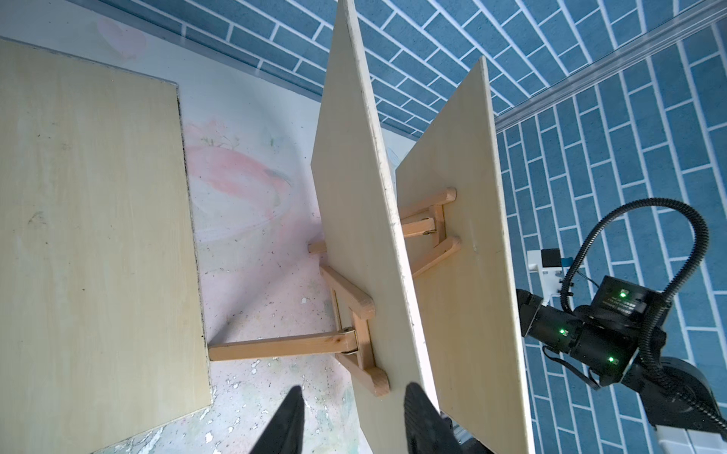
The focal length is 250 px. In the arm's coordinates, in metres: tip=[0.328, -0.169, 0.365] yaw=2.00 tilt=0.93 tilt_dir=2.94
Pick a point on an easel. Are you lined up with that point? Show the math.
Easel: pixel (347, 341)
Where the gripper would land, going straight down: (201, 329)
Error right in the picture ~ 0.099 m
Error up in the picture ~ -0.003 m
Picture right, in the arm's axes = (cos(yaw), sin(yaw)) = (cos(2.00), sin(2.00)) = (-0.416, 0.909)
Picture up, in the arm's axes = (-sin(yaw), cos(yaw)) = (-0.909, -0.416)
Move = error right * picture right + error up * picture up = 0.099 * (-0.416, 0.909) + (-0.003) * (-0.909, -0.416) = (-0.038, 0.091) m
New position = tip + move = (0.328, -0.169) + (-0.038, 0.091) = (0.290, -0.078) m
Length of the move = sqrt((-0.038)**2 + 0.091**2) = 0.099 m
Lined up (within 0.02 m)? 0.099 >= 0.02, so no
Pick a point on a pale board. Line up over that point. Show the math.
Pale board: pixel (104, 372)
Where the gripper would land, going straight down: (201, 329)
Error right in the picture ~ -0.095 m
Error up in the picture ~ -0.041 m
Picture right, in the arm's axes = (cos(yaw), sin(yaw)) = (cos(2.00), sin(2.00)) = (-0.416, 0.909)
Picture up, in the arm's axes = (-sin(yaw), cos(yaw)) = (-0.909, -0.416)
Move = error right * picture right + error up * picture up = -0.095 * (-0.416, 0.909) + (-0.041) * (-0.909, -0.416) = (0.077, -0.069) m
New position = tip + move = (0.328, -0.169) + (0.077, -0.069) = (0.405, -0.238) m
Length of the move = sqrt(0.077**2 + (-0.069)**2) = 0.103 m
Lined up before the move (within 0.02 m)? 0.103 >= 0.02, so no
